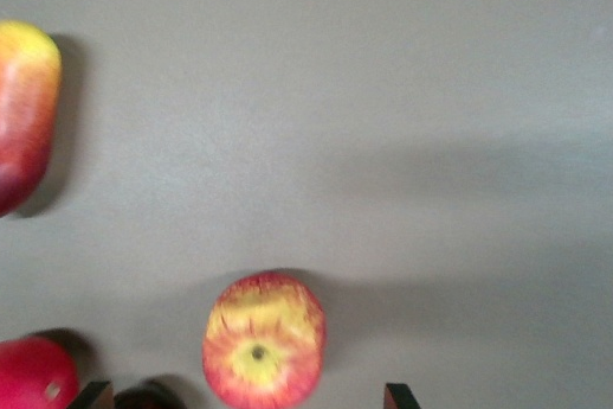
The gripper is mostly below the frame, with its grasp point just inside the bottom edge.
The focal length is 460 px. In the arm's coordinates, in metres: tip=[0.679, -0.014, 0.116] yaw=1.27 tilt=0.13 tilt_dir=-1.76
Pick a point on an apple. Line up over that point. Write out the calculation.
Apple: pixel (264, 342)
Spot straight below the gripper: (273, 343)
Gap right in the picture: about -0.005 m
Gap up in the picture: about 0.000 m
Picture right, in the arm's axes = (cos(yaw), sin(yaw)) = (cos(1.27), sin(1.27)) = (0.296, 0.955)
Picture up, in the arm's axes = (-sin(yaw), cos(yaw)) = (-0.955, 0.296)
Move = gap right * picture right + gap up * picture up = -0.005 * (0.296, 0.955) + 0.000 * (-0.955, 0.296) = (-0.001, -0.005) m
Target = tip + move = (0.679, -0.014) + (-0.001, -0.005) = (0.678, -0.019) m
Length of the move = sqrt((-0.001)^2 + (-0.005)^2) = 0.005 m
Lined up already (within 0.02 m)? 0.005 < 0.02, so yes
